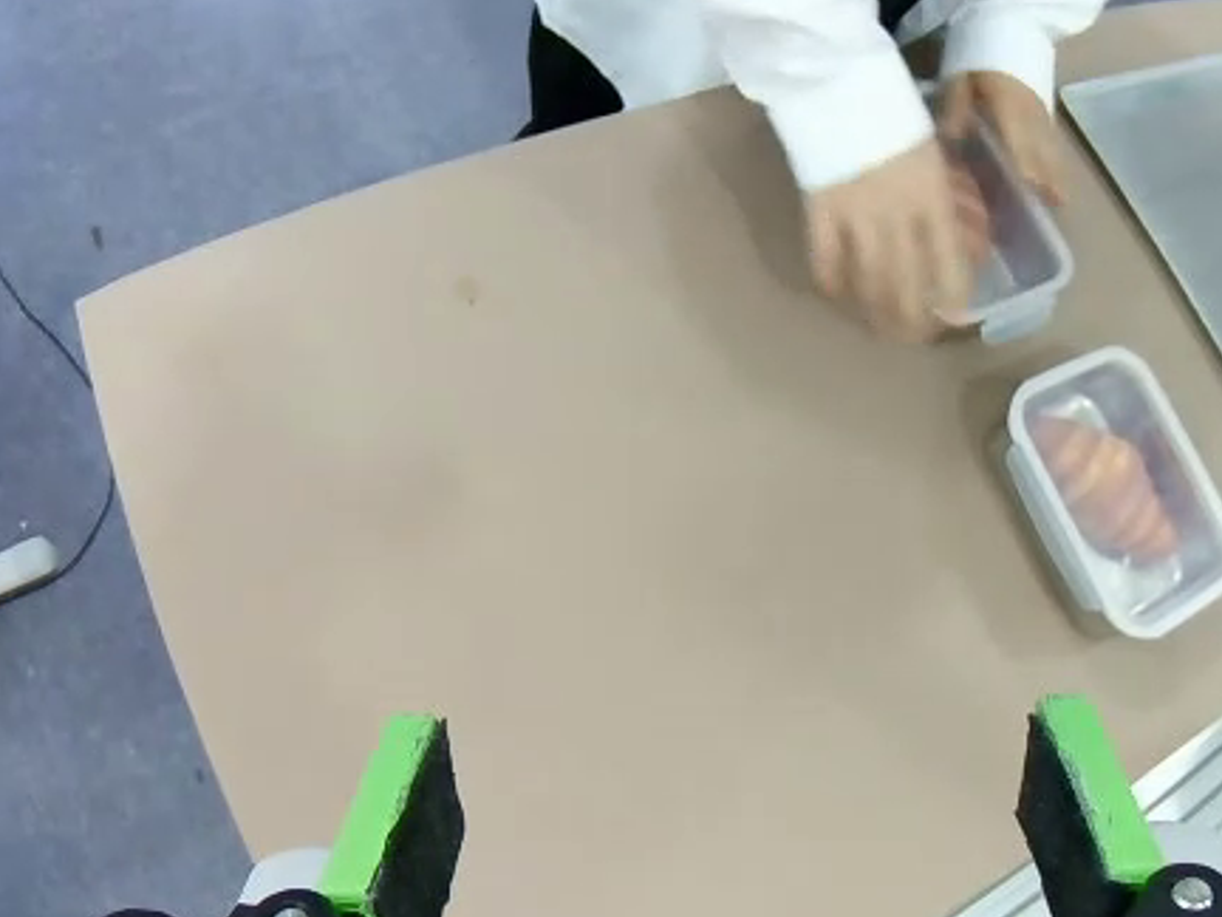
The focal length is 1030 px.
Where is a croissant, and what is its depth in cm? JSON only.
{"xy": [1101, 476], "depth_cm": 68.0}
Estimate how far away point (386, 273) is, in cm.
64.5
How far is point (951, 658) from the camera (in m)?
0.652
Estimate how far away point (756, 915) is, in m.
0.567
